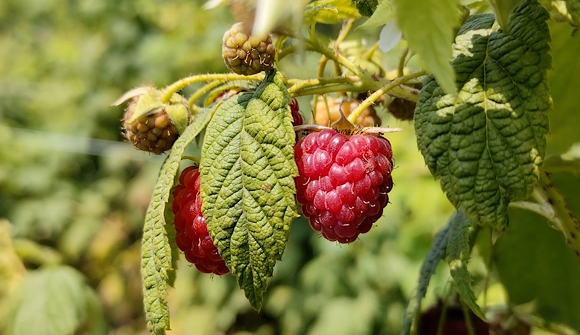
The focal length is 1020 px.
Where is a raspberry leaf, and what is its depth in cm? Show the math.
Position in the image: (250, 181)
Opposite edges: (252, 305), (269, 73)
Apparent size = sqrt((269 - 252)^2 + (305 - 73)^2) = 233 px
Real size: about 4.4 cm
Depth = focal length * real size / apparent size = 1020 * 4.4 / 233 = 19.3 cm
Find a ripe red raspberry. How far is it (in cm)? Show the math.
Position in the image: (342, 181)
Opposite edges: (342, 242), (343, 134)
Apparent size = sqrt((343 - 342)^2 + (242 - 134)^2) = 108 px
Real size: about 2.1 cm
Depth = focal length * real size / apparent size = 1020 * 2.1 / 108 = 19.8 cm
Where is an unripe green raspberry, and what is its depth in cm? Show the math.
Position in the image: (153, 119)
Opposite edges: (115, 102), (182, 132)
Apparent size = sqrt((182 - 115)^2 + (132 - 102)^2) = 73 px
Real size: about 1.6 cm
Depth = focal length * real size / apparent size = 1020 * 1.6 / 73 = 22.4 cm
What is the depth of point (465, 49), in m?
0.187
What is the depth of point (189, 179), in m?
0.218
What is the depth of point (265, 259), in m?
0.190
